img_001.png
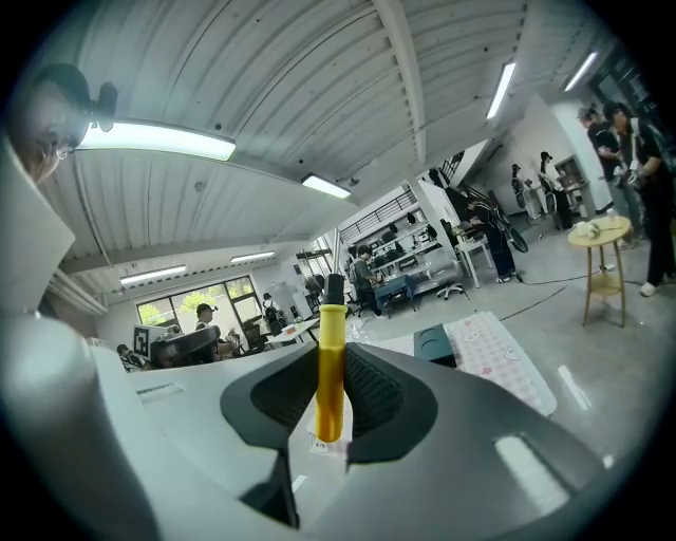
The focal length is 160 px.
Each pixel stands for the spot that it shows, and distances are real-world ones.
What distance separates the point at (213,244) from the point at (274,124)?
251 centimeters
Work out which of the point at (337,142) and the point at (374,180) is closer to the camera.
the point at (337,142)
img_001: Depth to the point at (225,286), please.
449 centimeters
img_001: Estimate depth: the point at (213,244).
271 centimeters
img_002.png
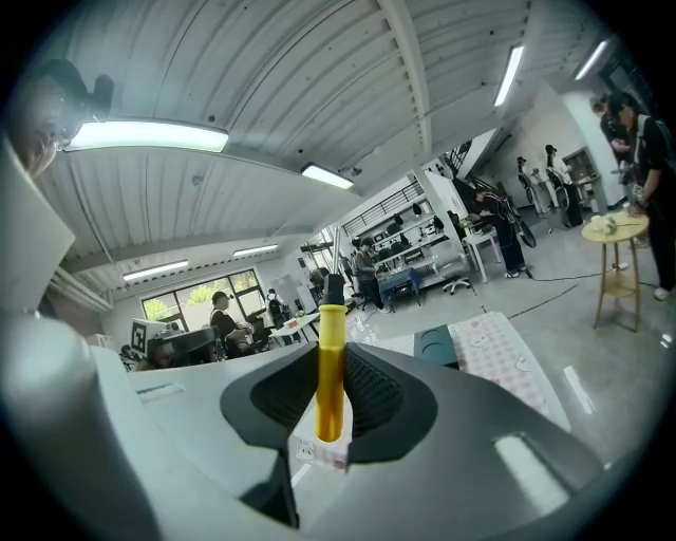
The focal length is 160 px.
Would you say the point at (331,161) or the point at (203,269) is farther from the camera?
the point at (203,269)
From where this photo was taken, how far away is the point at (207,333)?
22 centimeters
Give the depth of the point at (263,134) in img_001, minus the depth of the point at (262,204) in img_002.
-136 centimeters
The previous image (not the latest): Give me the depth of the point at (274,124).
123 centimeters
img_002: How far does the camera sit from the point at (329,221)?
462 centimeters
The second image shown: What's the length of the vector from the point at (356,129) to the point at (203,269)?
502 centimeters
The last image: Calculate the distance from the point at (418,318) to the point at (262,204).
332 centimeters
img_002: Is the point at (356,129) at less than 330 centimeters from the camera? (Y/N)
Y
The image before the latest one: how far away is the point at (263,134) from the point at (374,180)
279 centimeters
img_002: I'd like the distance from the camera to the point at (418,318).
234 centimeters
